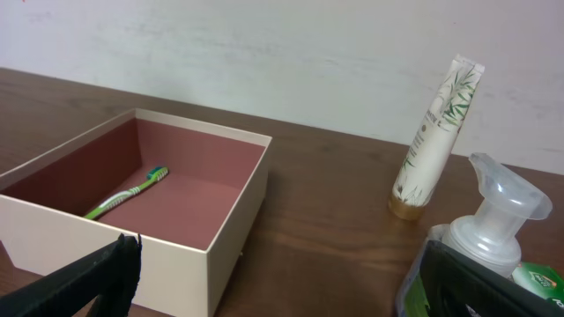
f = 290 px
Which side edge of the image is the tube close to, left or right?
A. left
B. right
B.

Does the left side of the frame lie nearer to the tube than the right side does?
A. no
B. yes
A.

